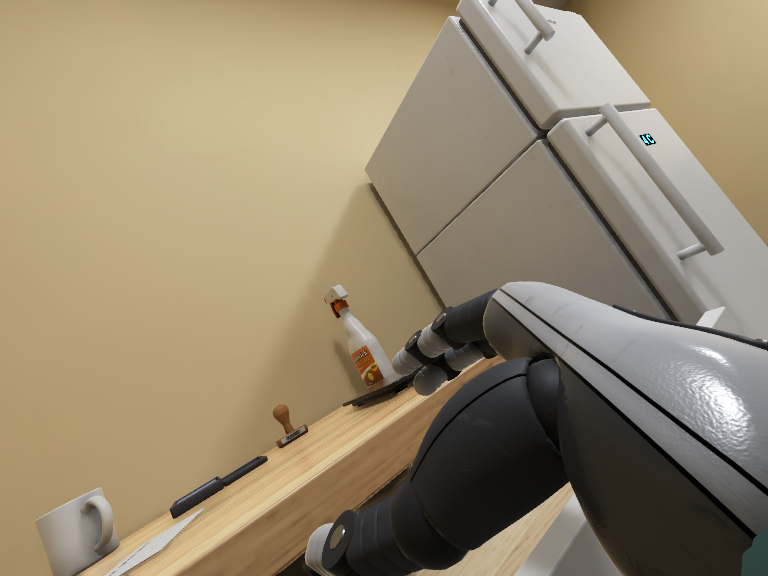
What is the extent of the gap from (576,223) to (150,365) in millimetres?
983

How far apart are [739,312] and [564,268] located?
1.037ft

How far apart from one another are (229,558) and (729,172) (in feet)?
11.81

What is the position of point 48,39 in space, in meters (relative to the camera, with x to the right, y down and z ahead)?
(-0.948, -0.702, 0.994)

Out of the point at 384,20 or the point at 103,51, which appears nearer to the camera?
the point at 103,51

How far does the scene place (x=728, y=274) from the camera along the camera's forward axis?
0.74m

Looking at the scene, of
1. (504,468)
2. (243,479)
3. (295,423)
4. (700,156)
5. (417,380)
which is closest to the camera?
(504,468)

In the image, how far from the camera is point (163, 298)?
0.85 meters

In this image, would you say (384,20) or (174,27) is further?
(384,20)

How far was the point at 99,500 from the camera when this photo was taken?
0.52 m

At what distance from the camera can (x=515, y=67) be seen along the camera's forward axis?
0.75 metres

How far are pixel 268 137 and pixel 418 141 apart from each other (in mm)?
524

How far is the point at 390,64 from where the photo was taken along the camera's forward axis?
1.68 m

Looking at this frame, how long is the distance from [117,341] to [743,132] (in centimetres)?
366.1

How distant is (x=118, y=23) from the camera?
1117 mm

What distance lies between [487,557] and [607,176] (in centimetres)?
68.9

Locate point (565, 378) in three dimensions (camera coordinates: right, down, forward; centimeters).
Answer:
(3.7, 1.8, 7.1)

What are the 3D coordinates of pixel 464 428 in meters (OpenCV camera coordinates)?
(0.019, 0.032, 0.081)

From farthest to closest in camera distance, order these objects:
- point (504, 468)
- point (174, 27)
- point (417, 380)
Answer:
point (174, 27), point (417, 380), point (504, 468)

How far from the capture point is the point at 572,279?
80.0 centimetres

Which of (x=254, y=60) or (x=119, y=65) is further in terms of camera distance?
(x=254, y=60)

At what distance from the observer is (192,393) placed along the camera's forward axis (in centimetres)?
79.5

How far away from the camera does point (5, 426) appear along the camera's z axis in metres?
0.65
